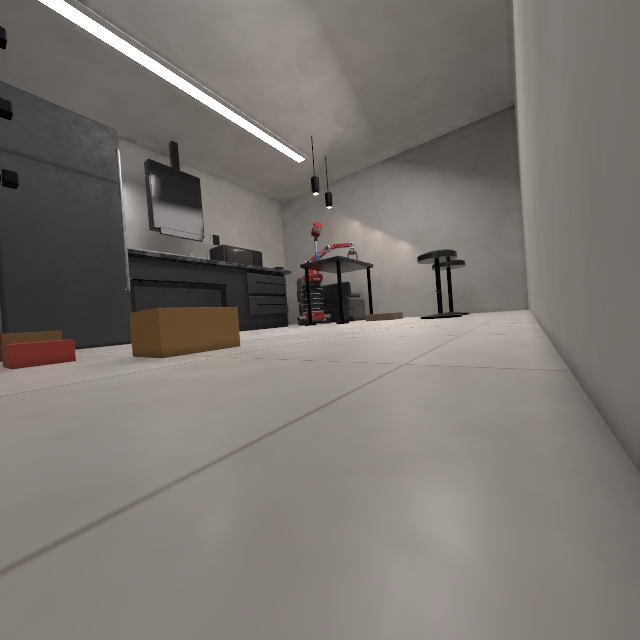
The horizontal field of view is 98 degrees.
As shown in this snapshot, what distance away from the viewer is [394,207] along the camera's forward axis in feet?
15.952

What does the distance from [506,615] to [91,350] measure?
234.9cm

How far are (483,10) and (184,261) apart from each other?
3.790m

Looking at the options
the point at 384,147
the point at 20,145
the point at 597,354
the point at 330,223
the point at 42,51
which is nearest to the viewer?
the point at 597,354

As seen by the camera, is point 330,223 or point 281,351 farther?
point 330,223

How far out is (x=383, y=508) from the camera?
0.145m

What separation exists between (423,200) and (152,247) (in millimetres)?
4323

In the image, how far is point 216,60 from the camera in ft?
9.349

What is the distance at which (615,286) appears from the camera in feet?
0.578

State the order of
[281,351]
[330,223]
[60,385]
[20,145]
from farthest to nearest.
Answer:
1. [330,223]
2. [20,145]
3. [281,351]
4. [60,385]

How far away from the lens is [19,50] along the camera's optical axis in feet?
8.552

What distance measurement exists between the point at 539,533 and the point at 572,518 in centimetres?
2.2

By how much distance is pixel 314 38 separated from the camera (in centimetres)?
270.0

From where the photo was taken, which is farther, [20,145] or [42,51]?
[42,51]

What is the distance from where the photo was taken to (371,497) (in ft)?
0.505

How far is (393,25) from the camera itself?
263.3 centimetres

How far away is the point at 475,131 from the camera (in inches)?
160.90

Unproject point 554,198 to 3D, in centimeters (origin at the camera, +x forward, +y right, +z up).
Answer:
(43.3, 36.6, 19.0)

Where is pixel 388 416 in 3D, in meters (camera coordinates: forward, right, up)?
(0.273, 0.067, -0.095)

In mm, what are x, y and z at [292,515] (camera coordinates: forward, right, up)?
(144, -14, -102)

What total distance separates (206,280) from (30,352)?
8.026ft

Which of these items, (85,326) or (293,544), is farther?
(85,326)

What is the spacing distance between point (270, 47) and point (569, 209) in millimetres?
3639
